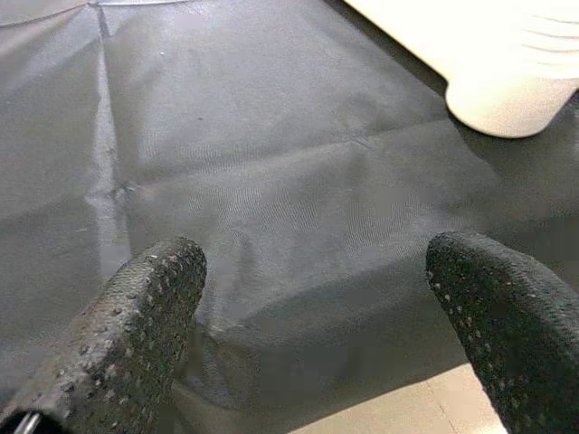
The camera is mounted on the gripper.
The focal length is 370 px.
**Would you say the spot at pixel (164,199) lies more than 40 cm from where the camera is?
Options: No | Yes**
No

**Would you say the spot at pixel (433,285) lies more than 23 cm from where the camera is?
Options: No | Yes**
No

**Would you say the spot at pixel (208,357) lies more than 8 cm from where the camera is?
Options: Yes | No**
Yes

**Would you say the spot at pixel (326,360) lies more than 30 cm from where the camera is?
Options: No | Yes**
No

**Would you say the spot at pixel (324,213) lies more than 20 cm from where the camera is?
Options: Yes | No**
No

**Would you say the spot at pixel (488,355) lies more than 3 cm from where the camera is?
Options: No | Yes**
Yes

